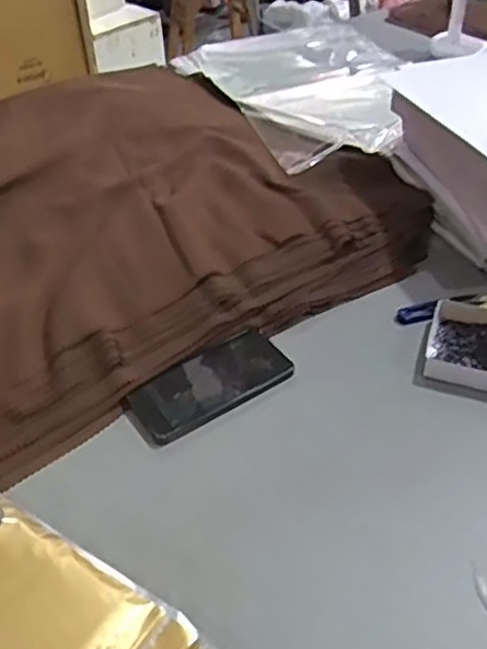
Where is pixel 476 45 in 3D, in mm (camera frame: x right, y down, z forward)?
(457, -548, 1344)

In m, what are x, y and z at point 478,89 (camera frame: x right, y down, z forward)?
(0.363, -0.364, 1.062)

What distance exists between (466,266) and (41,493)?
556 millimetres

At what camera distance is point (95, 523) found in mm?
592

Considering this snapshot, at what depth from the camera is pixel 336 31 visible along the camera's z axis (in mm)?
1533

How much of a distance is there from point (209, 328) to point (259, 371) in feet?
0.24

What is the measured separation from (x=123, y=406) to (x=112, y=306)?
0.11 metres

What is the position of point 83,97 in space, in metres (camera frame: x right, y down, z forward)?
(-0.266, -0.378, 1.118)

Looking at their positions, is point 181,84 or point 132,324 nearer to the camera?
point 132,324

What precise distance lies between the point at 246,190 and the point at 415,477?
1.384ft

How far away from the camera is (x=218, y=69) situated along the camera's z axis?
1.33m

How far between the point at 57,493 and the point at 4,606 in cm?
16.4

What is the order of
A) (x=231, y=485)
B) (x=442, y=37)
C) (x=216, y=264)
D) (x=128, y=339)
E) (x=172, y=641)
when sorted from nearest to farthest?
1. (x=172, y=641)
2. (x=231, y=485)
3. (x=128, y=339)
4. (x=216, y=264)
5. (x=442, y=37)

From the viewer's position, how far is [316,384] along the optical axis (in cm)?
70.4

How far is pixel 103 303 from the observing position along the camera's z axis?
735 millimetres

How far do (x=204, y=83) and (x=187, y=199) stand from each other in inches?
15.55

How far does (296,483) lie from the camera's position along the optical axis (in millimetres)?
623

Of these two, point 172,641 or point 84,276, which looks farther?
point 84,276

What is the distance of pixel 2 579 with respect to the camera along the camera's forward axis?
0.46 m

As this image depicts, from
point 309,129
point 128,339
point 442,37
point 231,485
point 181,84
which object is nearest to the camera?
point 231,485

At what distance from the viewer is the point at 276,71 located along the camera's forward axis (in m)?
1.65

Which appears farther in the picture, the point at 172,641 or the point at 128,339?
the point at 128,339

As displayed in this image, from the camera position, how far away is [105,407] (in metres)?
0.68
